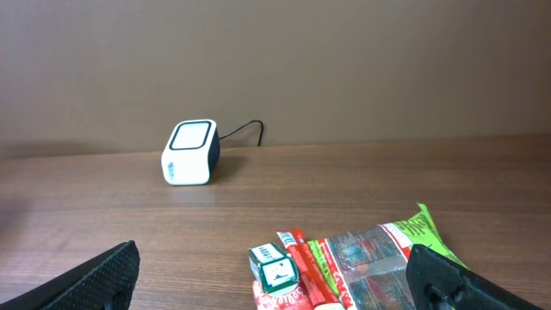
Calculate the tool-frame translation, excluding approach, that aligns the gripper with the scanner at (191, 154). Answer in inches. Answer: 5.8 inches to the left / 5.4 inches down
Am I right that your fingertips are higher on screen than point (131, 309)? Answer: yes
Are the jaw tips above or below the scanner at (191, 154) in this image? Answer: below
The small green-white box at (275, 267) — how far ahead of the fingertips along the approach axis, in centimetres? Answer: 13.0 centimetres
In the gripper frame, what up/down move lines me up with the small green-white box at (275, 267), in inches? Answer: 5.6 inches down
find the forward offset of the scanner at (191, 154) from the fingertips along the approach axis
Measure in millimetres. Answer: 380 millimetres
